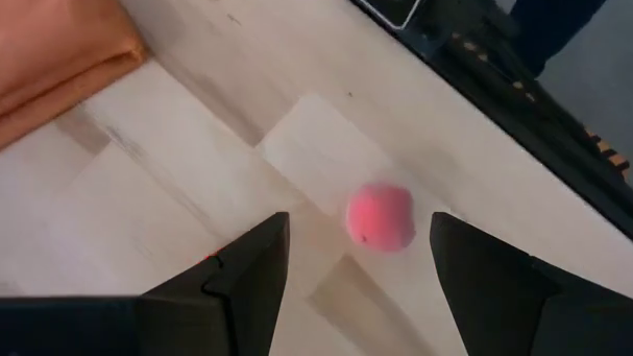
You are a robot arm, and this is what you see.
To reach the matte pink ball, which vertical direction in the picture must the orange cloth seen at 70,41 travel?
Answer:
down
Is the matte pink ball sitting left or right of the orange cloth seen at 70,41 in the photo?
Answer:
right
